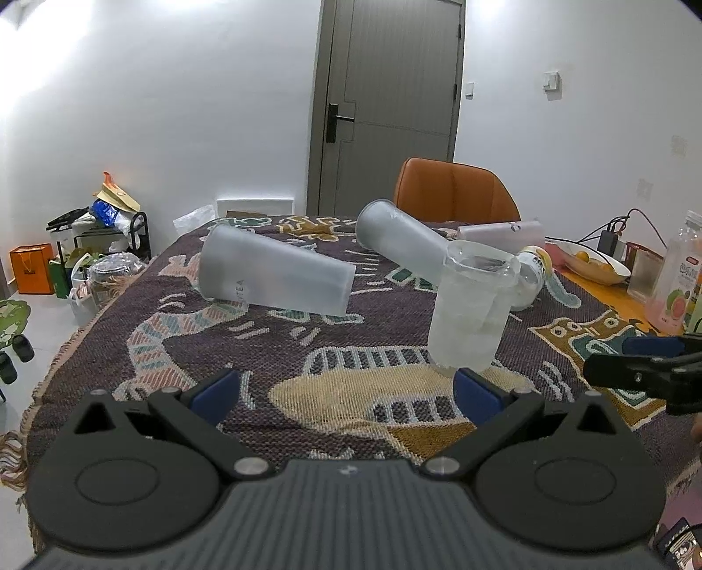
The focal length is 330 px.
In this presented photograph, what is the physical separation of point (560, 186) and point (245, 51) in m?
1.672

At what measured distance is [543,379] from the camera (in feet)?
0.835

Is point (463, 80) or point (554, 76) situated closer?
point (554, 76)

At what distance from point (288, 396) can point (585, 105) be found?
4.251 feet

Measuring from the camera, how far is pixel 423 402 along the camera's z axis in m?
0.229

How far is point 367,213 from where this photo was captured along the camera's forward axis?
0.474 metres

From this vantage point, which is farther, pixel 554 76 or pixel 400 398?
pixel 554 76

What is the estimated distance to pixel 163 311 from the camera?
0.298 metres

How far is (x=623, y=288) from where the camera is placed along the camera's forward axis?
530mm

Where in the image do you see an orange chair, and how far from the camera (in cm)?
(453, 191), 98.7 cm

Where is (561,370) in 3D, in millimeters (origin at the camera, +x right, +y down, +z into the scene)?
(208, 75, 262)

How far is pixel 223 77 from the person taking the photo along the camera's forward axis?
139.1 centimetres

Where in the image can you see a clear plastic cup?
(471,307)

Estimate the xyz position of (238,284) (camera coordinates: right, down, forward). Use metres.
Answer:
(-0.105, -0.008, 0.302)

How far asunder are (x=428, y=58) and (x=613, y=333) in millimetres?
1876

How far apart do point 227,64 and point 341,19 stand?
2.226 feet

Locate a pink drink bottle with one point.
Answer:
(675, 281)

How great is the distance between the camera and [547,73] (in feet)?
2.985

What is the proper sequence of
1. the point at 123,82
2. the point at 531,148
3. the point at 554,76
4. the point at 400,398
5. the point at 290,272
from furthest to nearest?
the point at 123,82 > the point at 531,148 > the point at 554,76 > the point at 290,272 > the point at 400,398

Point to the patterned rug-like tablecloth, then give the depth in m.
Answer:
(334, 377), 0.245 m

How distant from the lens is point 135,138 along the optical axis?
1.422 m
